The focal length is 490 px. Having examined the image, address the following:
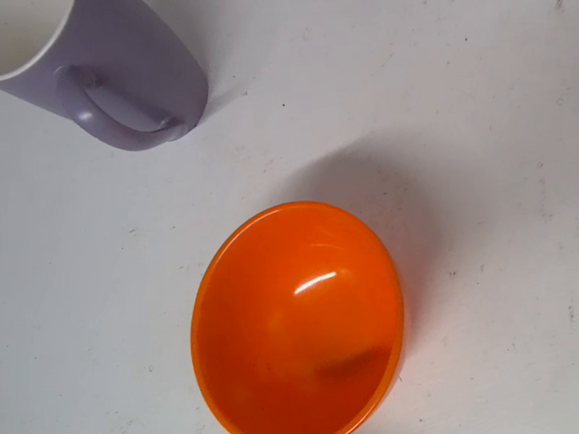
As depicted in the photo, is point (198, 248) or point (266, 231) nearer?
point (266, 231)

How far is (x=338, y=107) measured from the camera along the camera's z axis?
32.5 centimetres

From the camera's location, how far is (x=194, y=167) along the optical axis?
0.37m

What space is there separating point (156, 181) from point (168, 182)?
1.0 centimetres

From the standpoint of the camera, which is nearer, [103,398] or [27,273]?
[103,398]

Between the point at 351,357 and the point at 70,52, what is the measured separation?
0.652 feet

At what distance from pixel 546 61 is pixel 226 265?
0.671 feet

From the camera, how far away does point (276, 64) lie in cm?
35.9

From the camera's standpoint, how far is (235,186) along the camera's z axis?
353mm

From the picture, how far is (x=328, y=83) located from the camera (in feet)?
1.09

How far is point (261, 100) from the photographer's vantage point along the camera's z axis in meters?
0.36

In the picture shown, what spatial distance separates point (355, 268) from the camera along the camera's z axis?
0.27 meters

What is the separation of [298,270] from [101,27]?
151 millimetres

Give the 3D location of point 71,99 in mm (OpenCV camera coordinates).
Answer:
(-100, -52, 297)

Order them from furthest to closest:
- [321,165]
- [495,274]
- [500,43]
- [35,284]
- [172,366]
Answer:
1. [35,284]
2. [172,366]
3. [321,165]
4. [500,43]
5. [495,274]

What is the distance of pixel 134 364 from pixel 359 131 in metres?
0.20

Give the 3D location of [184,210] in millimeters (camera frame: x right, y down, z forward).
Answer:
(-63, -2, 369)

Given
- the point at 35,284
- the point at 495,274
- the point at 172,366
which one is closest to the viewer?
the point at 495,274

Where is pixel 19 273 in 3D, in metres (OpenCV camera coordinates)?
(-0.182, 0.041, 0.433)

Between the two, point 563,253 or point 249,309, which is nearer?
point 563,253

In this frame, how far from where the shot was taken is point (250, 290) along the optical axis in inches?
10.94

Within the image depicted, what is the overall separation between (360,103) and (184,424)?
8.49 inches

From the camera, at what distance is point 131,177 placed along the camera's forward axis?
0.40 metres
